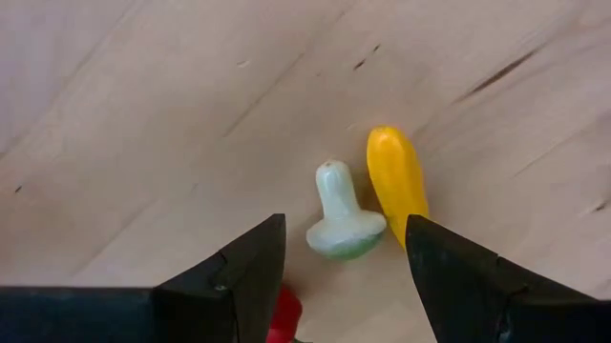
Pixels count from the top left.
In the photo, the small elongated yellow toy vegetable near x=395, y=171 is found to the right of the gripper.
